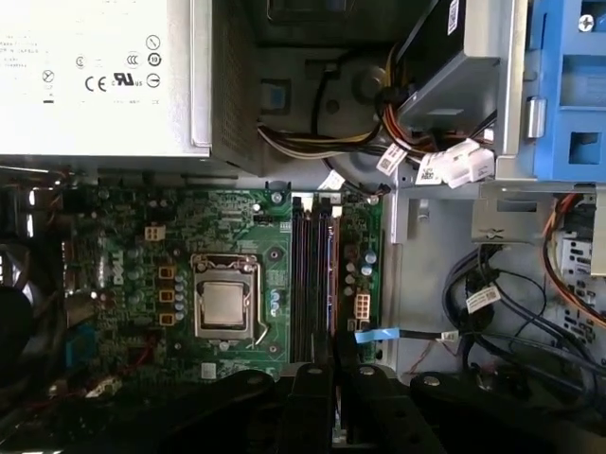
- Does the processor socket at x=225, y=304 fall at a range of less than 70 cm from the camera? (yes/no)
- Yes
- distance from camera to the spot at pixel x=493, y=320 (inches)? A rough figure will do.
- I'd say 12 in.
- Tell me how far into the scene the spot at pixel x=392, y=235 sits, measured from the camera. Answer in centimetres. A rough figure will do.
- About 29 cm from the camera.
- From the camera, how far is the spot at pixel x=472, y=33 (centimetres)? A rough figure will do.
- Close to 13 cm.
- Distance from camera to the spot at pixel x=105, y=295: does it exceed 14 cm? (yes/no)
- Yes
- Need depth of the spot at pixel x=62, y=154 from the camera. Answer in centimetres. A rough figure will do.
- Maybe 14 cm.
